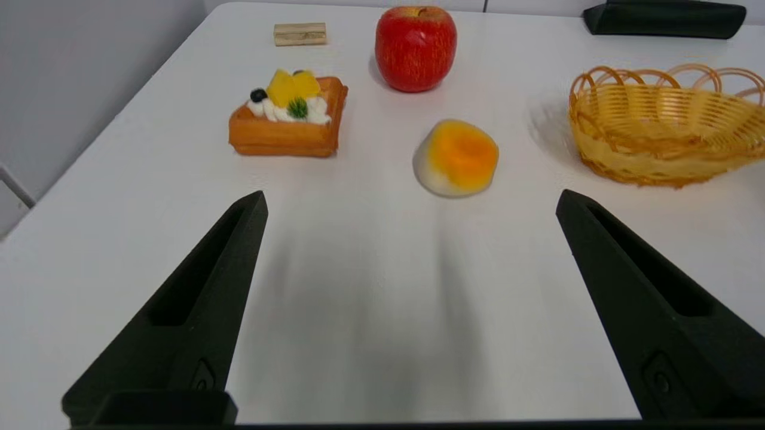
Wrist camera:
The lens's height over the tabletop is 200 millimeters.
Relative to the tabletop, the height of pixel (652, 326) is 129 millimeters.
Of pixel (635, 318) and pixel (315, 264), pixel (315, 264) is lower.
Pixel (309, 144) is 20 millimeters above the tabletop.
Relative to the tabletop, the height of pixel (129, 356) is 133 millimeters.
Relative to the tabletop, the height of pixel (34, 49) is 75 millimeters.
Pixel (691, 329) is 136 millimeters above the tabletop.
